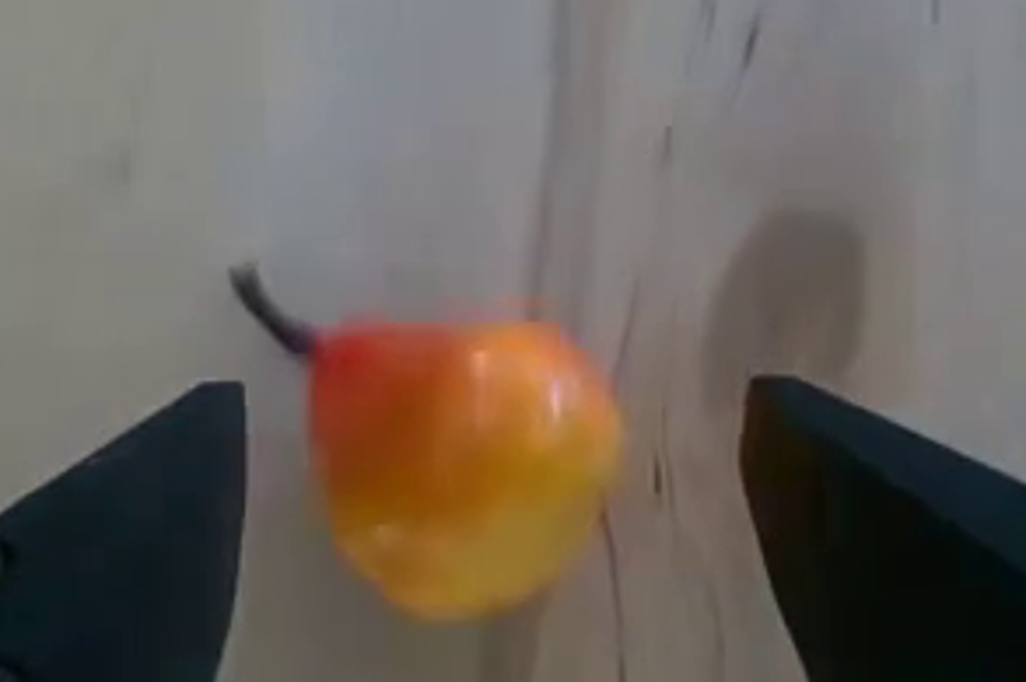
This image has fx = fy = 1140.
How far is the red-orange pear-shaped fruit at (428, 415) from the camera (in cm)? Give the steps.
True size ≈ 2.8 cm
Opposite edges: (312, 462), (579, 356)
Size in pixels = √((579 − 312)² + (462 − 356)²) = 287 px
Distance from the camera = focal length × true size / size in pixels = 1140 × 2.8 / 287 = 11.1 cm
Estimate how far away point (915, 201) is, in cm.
13.4
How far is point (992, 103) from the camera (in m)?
0.135
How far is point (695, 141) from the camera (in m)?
0.137
